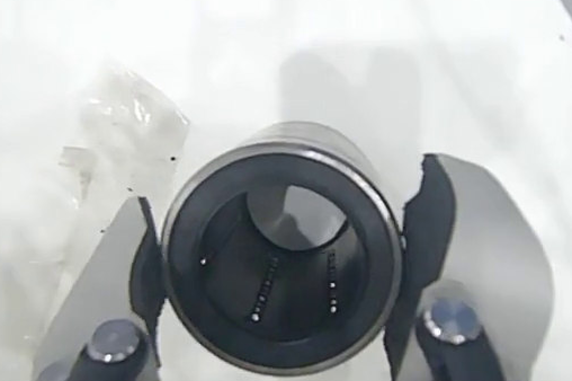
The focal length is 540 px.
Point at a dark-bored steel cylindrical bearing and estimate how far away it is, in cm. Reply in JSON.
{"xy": [277, 285], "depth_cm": 12.8}
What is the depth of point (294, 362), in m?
0.109
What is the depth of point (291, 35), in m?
0.164
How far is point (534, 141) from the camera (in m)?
0.162
